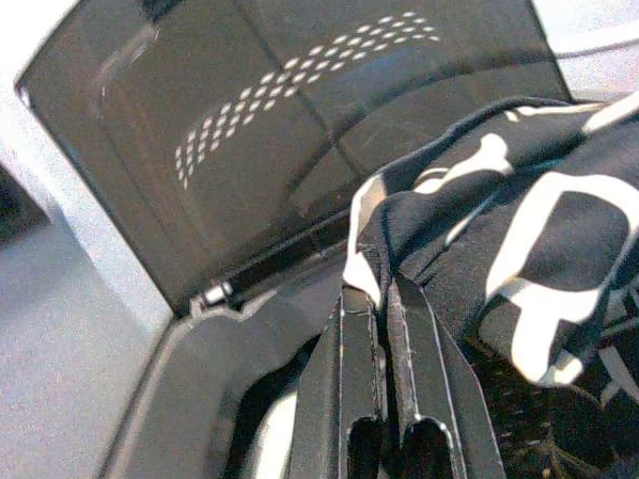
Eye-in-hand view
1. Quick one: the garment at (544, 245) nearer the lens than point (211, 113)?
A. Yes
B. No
A
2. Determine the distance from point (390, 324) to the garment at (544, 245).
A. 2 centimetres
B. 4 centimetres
B
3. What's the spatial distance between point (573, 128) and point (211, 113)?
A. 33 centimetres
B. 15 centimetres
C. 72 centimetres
A
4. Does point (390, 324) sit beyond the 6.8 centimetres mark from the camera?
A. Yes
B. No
A
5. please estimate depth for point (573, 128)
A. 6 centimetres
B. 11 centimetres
B
